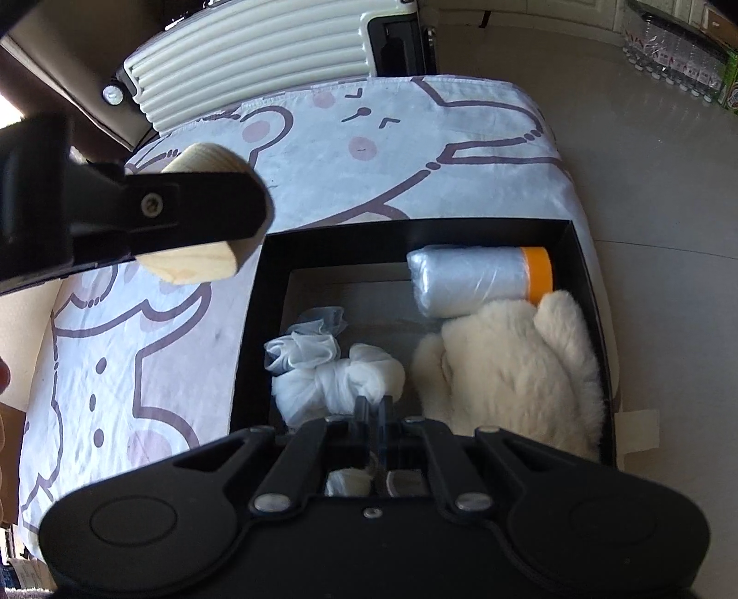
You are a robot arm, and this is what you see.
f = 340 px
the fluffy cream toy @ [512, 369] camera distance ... 152 millimeters
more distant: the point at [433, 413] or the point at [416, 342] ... the point at [416, 342]
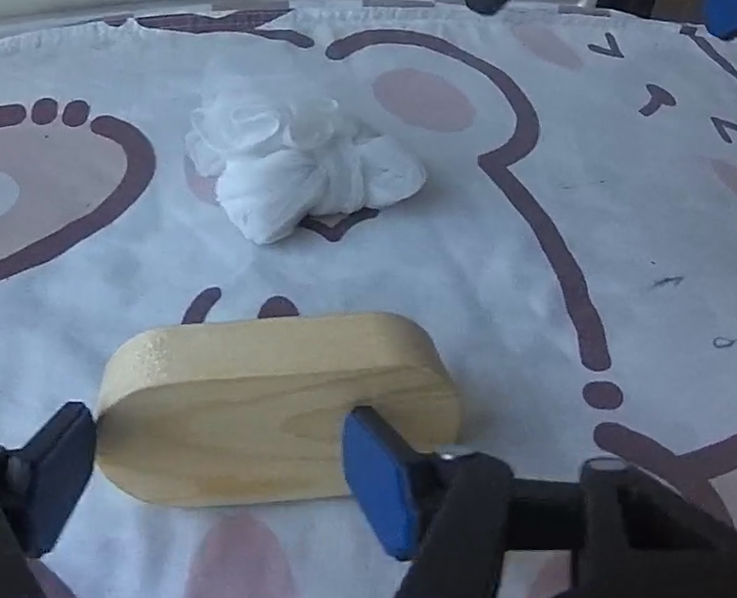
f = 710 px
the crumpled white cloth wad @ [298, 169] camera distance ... 233 millimeters
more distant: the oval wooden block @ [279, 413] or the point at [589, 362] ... the point at [589, 362]
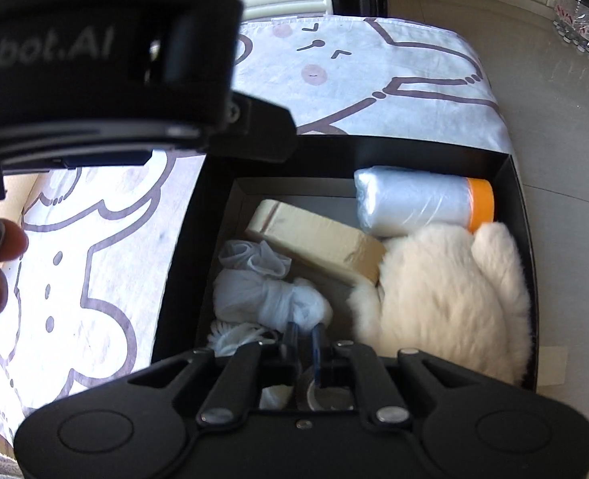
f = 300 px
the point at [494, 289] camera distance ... 117 millimeters
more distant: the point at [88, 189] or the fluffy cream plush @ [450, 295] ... the point at [88, 189]
